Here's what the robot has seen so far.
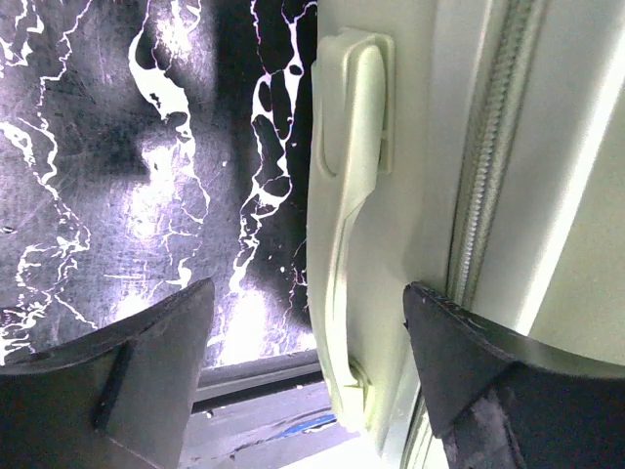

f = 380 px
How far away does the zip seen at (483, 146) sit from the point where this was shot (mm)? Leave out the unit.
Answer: 95
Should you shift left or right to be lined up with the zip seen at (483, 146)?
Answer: right
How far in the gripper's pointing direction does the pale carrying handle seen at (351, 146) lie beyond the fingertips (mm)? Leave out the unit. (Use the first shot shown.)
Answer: 20
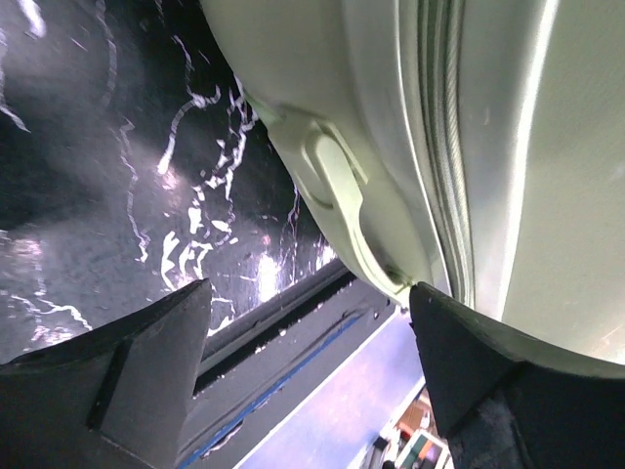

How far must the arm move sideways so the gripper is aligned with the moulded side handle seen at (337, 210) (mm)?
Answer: 11 right
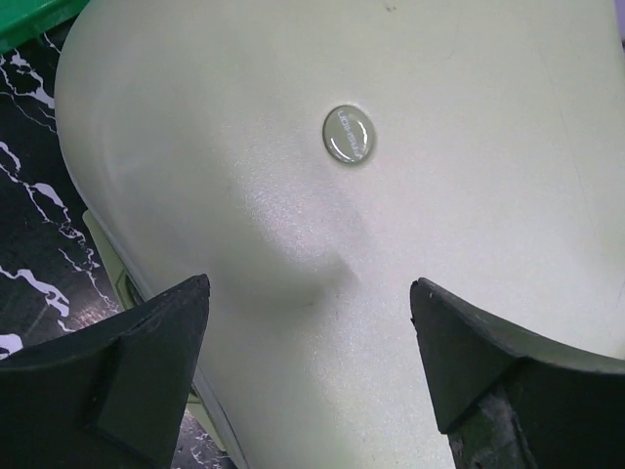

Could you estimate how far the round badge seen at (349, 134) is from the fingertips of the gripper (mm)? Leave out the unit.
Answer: 74
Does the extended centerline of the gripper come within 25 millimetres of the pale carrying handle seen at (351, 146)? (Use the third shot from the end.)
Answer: no
